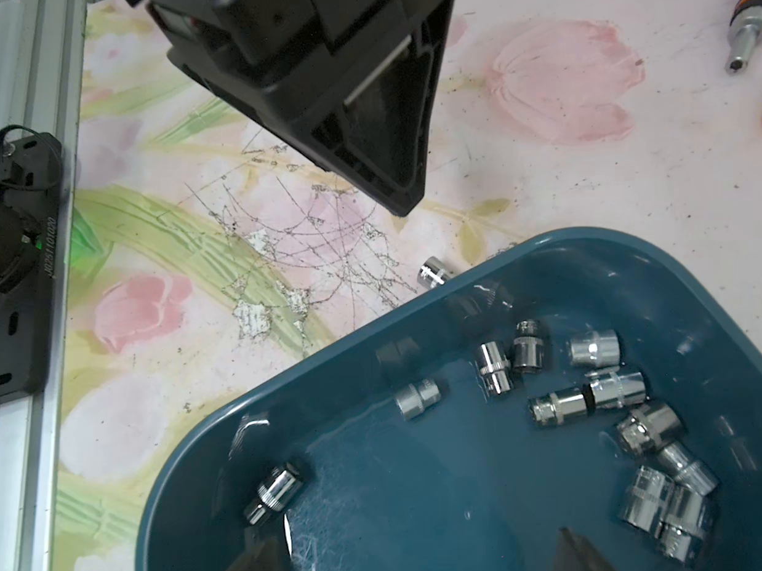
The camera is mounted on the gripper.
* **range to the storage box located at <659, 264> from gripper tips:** 6in.
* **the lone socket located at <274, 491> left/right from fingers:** 3in left.
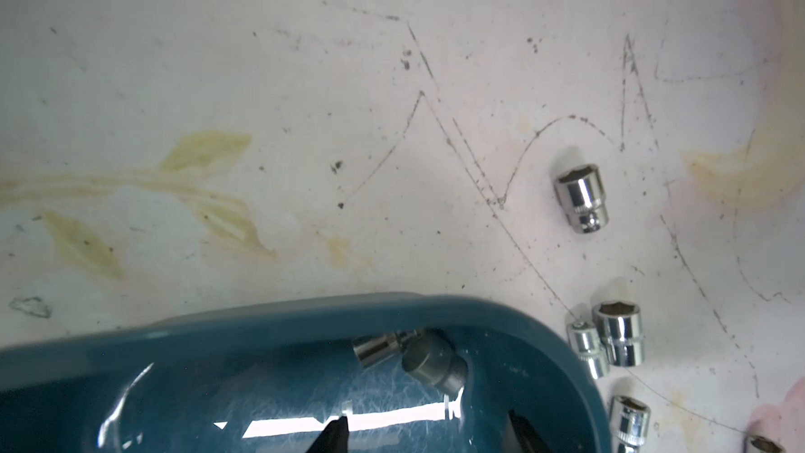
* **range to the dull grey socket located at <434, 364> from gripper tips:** 1in.
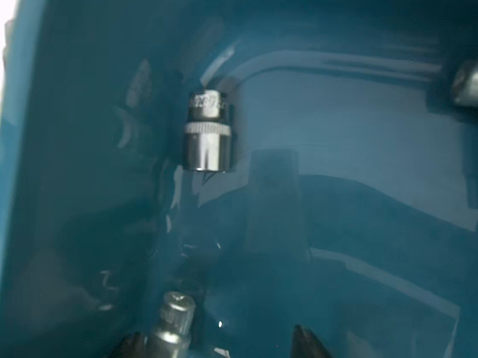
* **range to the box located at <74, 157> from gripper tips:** 3in.
